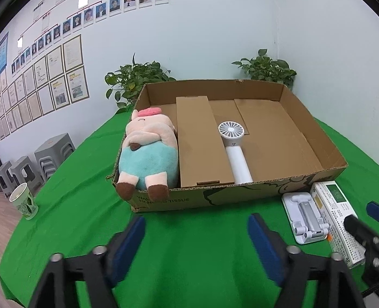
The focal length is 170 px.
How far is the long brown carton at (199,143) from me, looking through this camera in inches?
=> 13.4 inches
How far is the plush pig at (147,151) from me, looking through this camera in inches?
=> 11.1 inches
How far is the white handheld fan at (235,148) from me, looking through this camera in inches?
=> 14.8 inches
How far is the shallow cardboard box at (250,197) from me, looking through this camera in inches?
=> 11.7 inches
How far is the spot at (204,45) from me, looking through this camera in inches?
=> 48.2 inches
